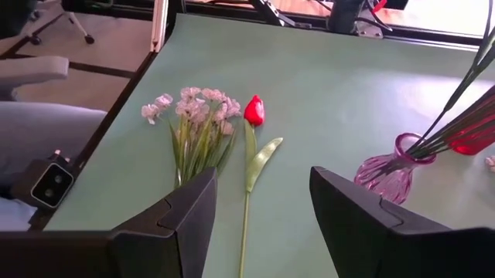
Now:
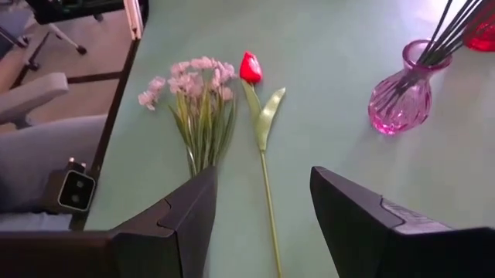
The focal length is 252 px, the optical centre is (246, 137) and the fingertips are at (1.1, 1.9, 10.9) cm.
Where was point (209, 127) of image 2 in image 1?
[203, 156]
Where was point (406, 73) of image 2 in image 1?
[394, 158]
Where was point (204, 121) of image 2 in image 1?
[200, 149]
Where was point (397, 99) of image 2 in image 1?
[382, 177]
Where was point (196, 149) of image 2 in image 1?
[186, 175]
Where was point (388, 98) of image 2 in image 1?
[374, 175]
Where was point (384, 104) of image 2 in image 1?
[369, 179]
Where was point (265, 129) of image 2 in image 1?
[256, 172]
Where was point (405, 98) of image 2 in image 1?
[389, 179]
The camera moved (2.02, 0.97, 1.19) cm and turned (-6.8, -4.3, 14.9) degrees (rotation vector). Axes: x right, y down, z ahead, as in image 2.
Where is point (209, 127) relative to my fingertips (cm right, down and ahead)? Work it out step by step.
Match in image 1: (203, 156)
Lens distortion: small
Corrected for the turn = (203, 156) rotated by (6.8, 4.3, -14.9) degrees = (225, 134)
Parallax in x = 225 - 209 = 16 px
Pixels from centre = 225 - 246 = -21 px
Depth = (focal length * move right - pixels from centre * move ahead) / parallax = (252 * 2.02 - (-21) * 1.19) / 16 = (509.04 - (-24.99)) / 16 = 534.03 / 16 = 33.4 cm
Right of the camera = (x - centre x) * depth / focal length = (209 - 246) * 33.4 / 252 = -4.9 cm
Down from the camera = (y - centre y) * depth / focal length = (127 - 137) * 33.4 / 252 = -1.3 cm
From the fingertips = (right, down, depth) - fingertips = (-4.9, -1.3, 33.4) - (1.1, 1.9, 10.9) = (-6.0, -3.2, 22.5) cm
Between the fingers? no
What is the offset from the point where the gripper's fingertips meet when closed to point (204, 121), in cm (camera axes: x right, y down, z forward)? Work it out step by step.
Match in image 1: (200, 149)
Lens distortion: small
Corrected for the turn = (200, 149) rotated by (6.8, 4.3, -14.9) degrees = (220, 128)
Parallax in x = 220 - 204 = 16 px
Pixels from centre = 220 - 246 = -26 px
Depth = (focal length * move right - pixels from centre * move ahead) / parallax = (252 * 2.02 - (-26) * 1.19) / 16 = (509.04 - (-30.94)) / 16 = 539.98 / 16 = 33.7 cm
Right of the camera = (x - centre x) * depth / focal length = (204 - 246) * 33.7 / 252 = -5.6 cm
Down from the camera = (y - centre y) * depth / focal length = (121 - 137) * 33.7 / 252 = -2.1 cm
From the fingertips = (right, down, depth) - fingertips = (-5.6, -2.1, 33.7) - (1.1, 1.9, 10.9) = (-6.7, -4.0, 22.8) cm
Between the fingers? no
